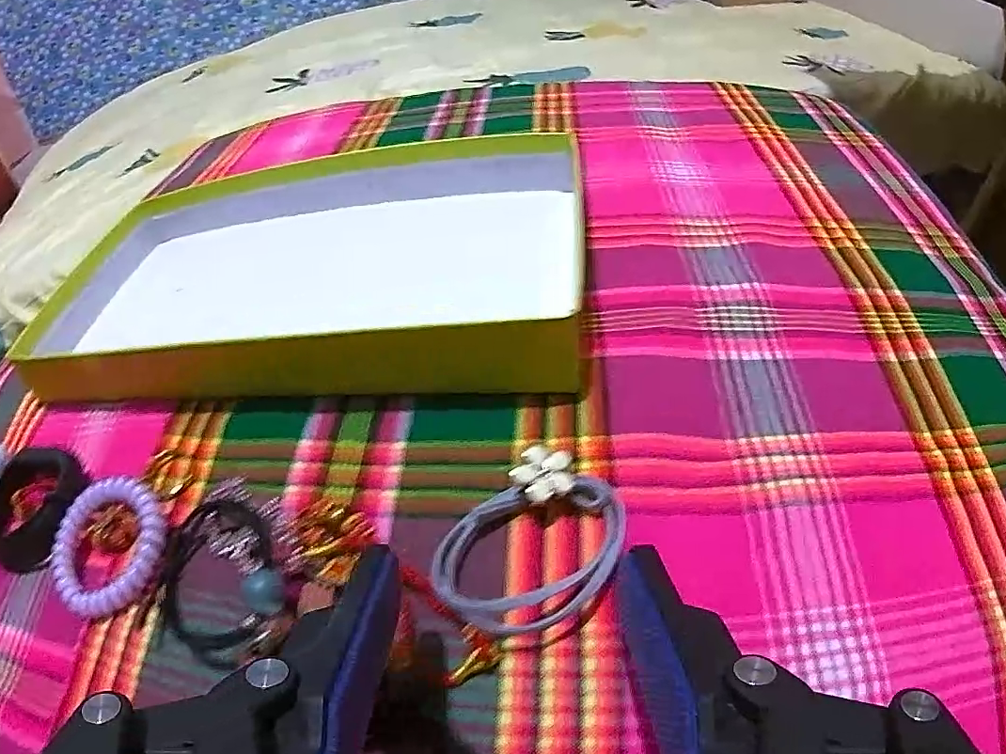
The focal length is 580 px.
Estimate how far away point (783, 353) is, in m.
0.199
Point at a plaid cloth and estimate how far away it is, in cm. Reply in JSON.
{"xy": [850, 452], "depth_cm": 16.8}
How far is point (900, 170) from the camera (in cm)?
28.7
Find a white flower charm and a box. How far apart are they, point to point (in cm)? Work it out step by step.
White flower charm: at (542, 474), depth ≈ 16.2 cm
Box: at (427, 266), depth ≈ 25.6 cm
Gap in the image plane ≈ 9.6 cm
Depth gap = 25.6 − 16.2 = 9.4 cm
Total distance = √(gap in the image plane² + depth gap²) = √(9.6² + 9.4²) = 13.4 cm
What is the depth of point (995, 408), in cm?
16.8
